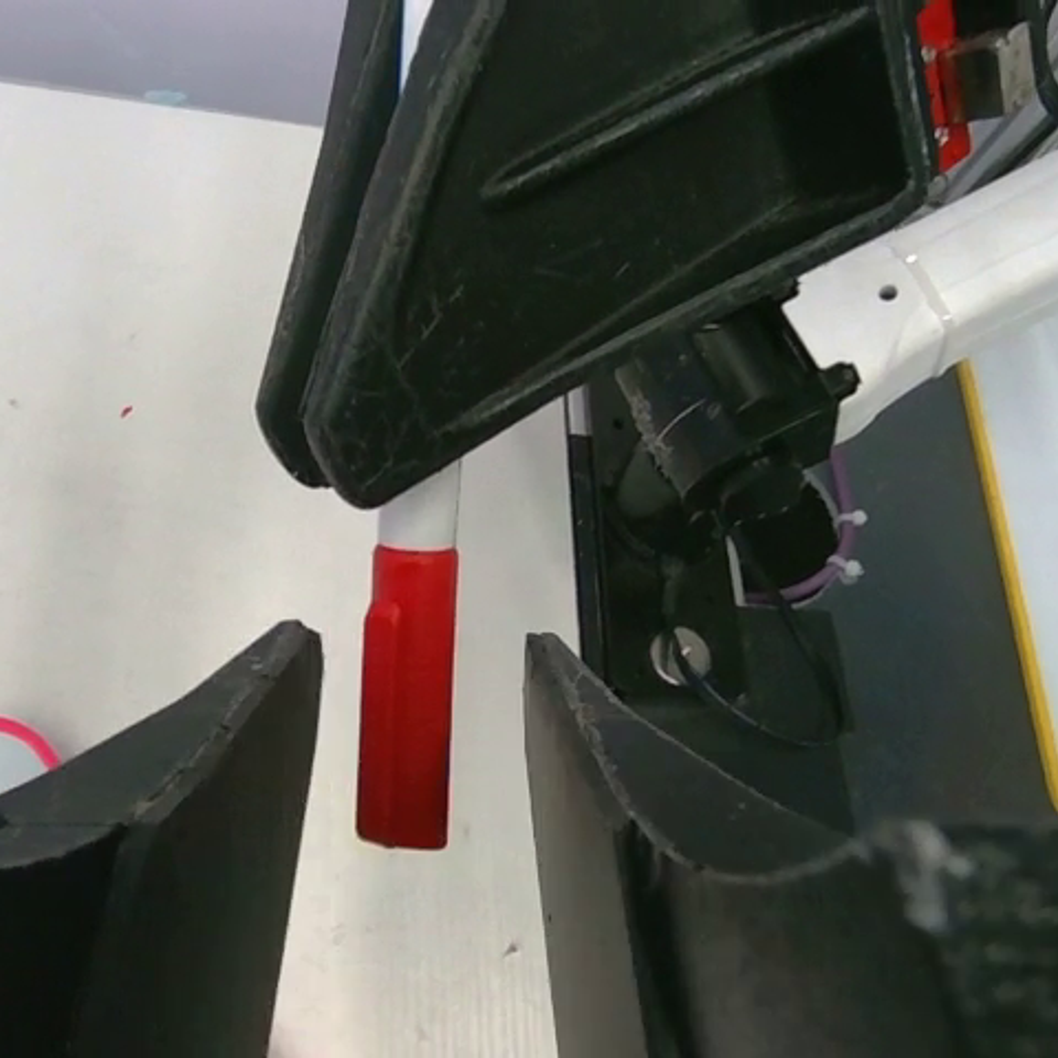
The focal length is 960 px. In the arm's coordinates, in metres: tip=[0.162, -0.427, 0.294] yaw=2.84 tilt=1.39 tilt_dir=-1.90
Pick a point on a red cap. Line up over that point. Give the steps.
Red cap: pixel (411, 596)
Spot straight below the gripper: (416, 649)
Gap right in the image ≈ -0.005 m
Gap up in the image ≈ -0.005 m (measured in the arm's xy plane; from this camera angle, the point appears above the landing spot)
Image right, in the arm's axes = (cos(yaw), sin(yaw)) = (cos(2.84), sin(2.84)) = (-0.955, 0.297)
Image up, in the arm's axes = (-sin(yaw), cos(yaw)) = (-0.297, -0.955)
Move = gap right × image right + gap up × image up = -0.005 × (-0.955, 0.297) + (-0.005) × (-0.297, -0.955) = (0.006, 0.003) m
Goal = tip + move = (0.162, -0.427) + (0.006, 0.003) = (0.168, -0.424) m
Distance to move = √(0.006² + 0.003²) = 0.007 m
Lined up before moving (within 0.02 m)? 0.007 < 0.02, so yes
